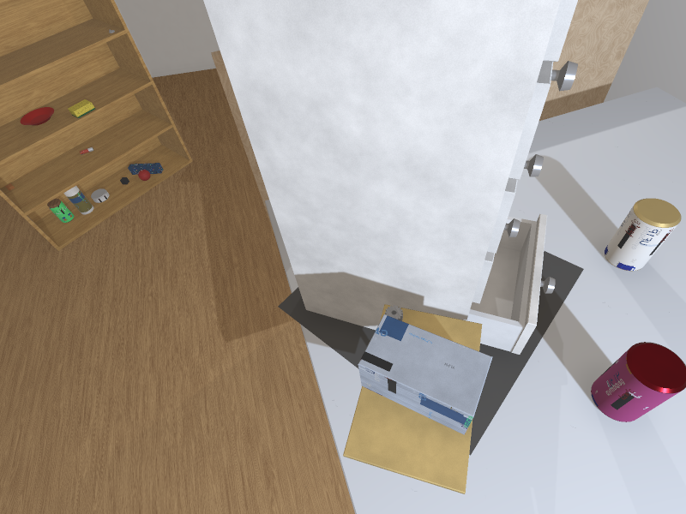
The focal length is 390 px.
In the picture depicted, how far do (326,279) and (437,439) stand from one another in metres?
0.273

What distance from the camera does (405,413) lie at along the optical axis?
46.3 cm

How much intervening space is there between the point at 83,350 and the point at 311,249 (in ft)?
4.990

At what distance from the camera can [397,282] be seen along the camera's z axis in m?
0.545

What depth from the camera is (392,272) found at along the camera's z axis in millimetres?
532

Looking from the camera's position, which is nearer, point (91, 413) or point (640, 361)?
point (640, 361)

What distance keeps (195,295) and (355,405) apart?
1.313 meters

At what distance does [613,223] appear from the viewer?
776mm

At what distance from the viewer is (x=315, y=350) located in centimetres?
66.8

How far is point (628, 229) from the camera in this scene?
655mm

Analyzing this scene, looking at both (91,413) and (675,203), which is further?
(91,413)

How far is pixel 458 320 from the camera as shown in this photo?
1.744 ft

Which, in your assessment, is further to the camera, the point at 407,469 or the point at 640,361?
the point at 640,361

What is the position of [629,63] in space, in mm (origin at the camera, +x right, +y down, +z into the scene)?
(1359, -916, 1859)

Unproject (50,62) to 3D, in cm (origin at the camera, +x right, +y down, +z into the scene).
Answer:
(-122.1, -81.4, 163.7)

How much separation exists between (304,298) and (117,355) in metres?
1.277

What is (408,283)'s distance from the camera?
538 millimetres
